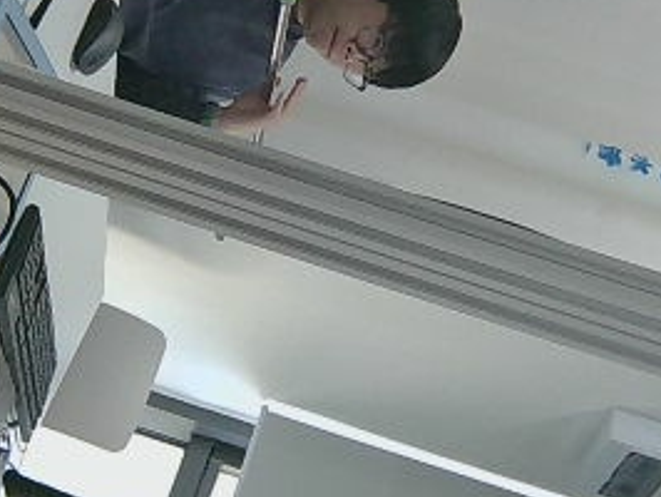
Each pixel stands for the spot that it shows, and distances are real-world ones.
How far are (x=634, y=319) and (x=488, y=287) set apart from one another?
86 mm

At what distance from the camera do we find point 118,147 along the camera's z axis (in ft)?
2.257

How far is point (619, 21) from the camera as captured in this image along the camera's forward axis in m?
2.778

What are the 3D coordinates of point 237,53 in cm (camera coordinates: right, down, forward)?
(-15.8, -33.0, 194.2)

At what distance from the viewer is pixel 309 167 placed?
2.249 feet

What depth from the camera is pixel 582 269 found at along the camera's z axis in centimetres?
67.6

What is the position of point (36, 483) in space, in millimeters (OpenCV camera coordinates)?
(-310, 247, 1214)

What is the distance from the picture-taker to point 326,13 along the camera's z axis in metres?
1.911

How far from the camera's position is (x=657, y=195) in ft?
9.105

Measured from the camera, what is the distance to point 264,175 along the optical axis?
67.9cm

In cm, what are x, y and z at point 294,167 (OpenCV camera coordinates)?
(-2.1, -4.8, 68.3)

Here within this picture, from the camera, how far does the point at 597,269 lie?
2.225 ft

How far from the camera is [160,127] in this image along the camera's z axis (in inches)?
27.07
